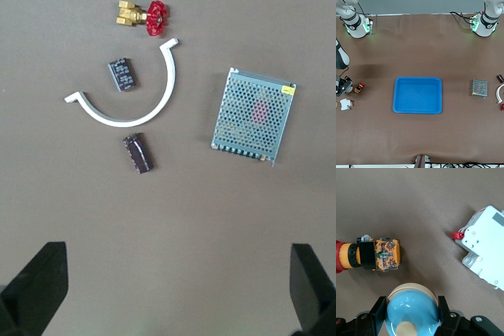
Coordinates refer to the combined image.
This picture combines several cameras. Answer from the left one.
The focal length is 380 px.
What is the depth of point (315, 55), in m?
0.578
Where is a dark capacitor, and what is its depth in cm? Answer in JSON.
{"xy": [139, 154], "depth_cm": 60.0}
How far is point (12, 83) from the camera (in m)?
0.616
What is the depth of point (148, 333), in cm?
68.3
